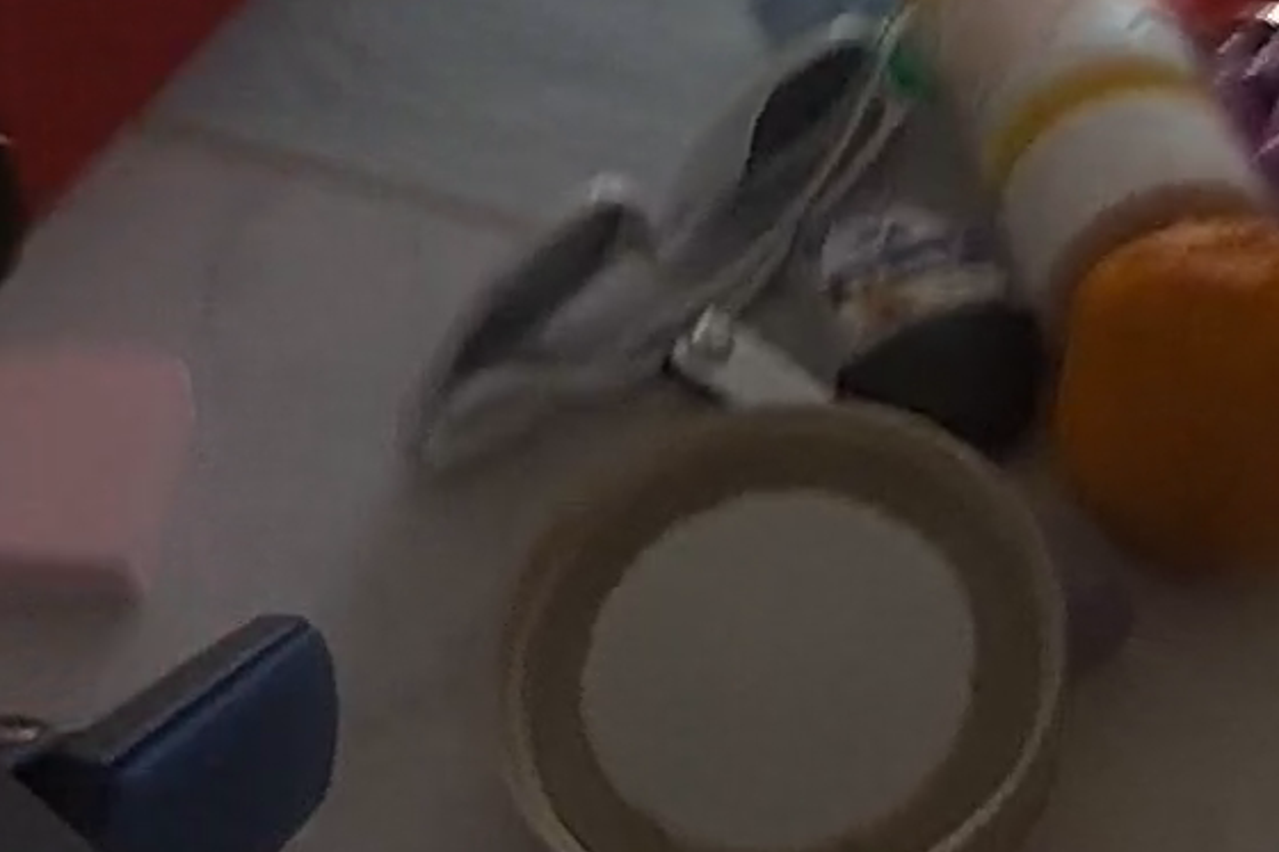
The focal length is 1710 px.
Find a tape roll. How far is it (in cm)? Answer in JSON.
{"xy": [784, 693], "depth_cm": 20.0}
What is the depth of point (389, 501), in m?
0.28
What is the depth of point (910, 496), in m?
0.21
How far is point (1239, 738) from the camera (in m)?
0.25
